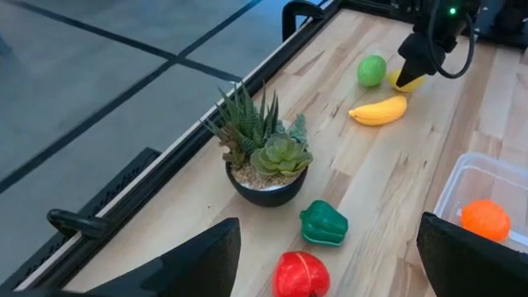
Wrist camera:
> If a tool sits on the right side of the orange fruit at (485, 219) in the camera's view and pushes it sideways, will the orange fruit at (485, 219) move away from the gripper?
No
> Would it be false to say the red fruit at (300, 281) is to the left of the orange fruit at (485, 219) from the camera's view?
No
